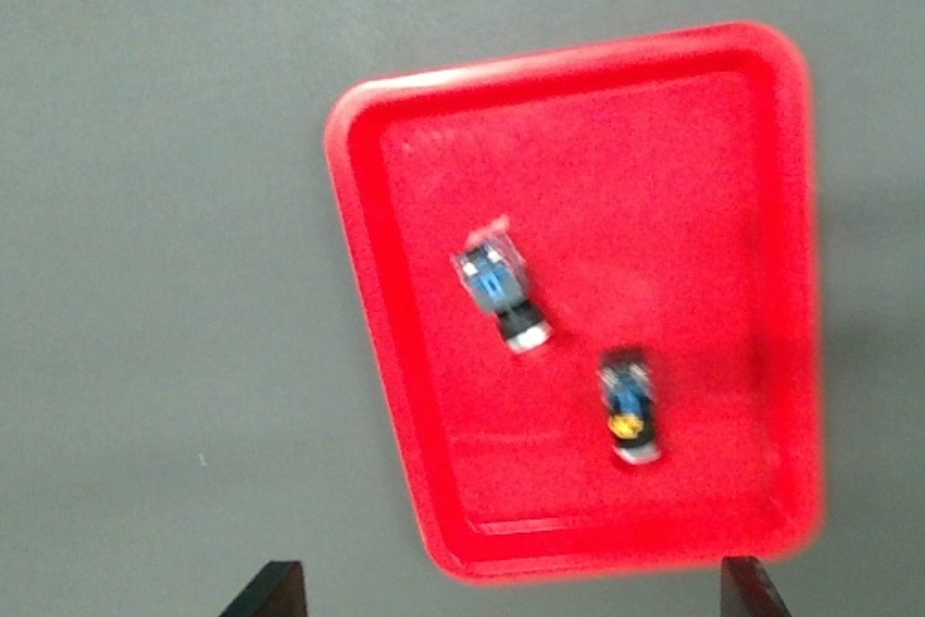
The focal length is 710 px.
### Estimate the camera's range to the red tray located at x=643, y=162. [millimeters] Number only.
414

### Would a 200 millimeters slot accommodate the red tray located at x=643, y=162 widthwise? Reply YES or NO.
NO

